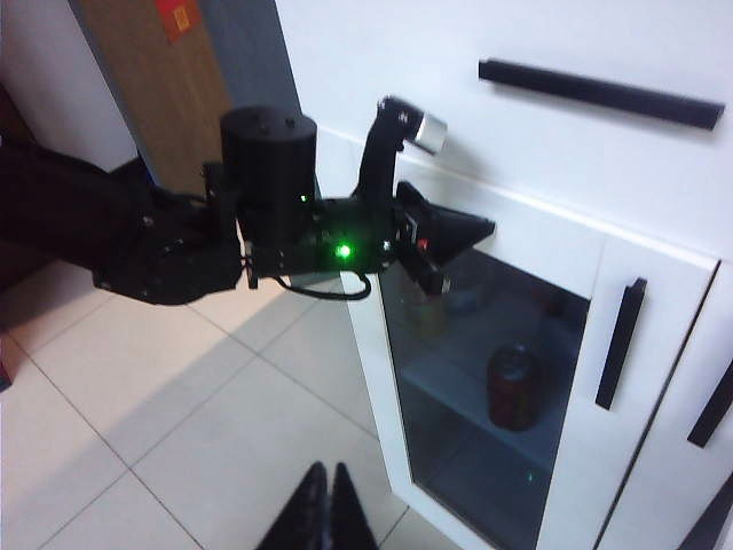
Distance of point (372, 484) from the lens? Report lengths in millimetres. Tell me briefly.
I'd say 1178 mm.
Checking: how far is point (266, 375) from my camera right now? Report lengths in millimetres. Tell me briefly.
Approximately 1438 mm.
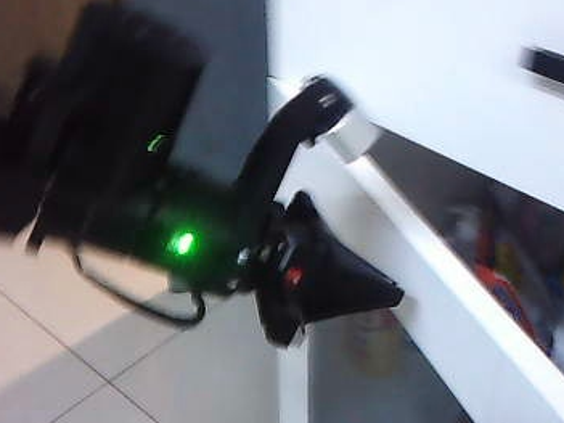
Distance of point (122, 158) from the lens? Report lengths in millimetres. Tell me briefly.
I'd say 347 mm.
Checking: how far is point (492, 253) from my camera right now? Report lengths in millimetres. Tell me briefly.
Approximately 830 mm.
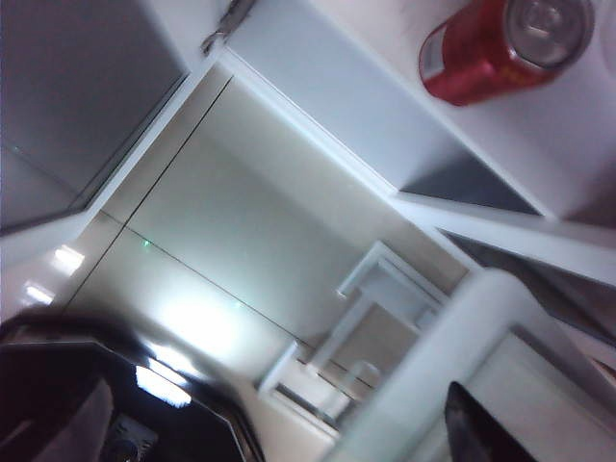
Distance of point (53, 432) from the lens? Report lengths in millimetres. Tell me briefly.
I'd say 77 mm.
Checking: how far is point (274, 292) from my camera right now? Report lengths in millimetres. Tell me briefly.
Approximately 603 mm.
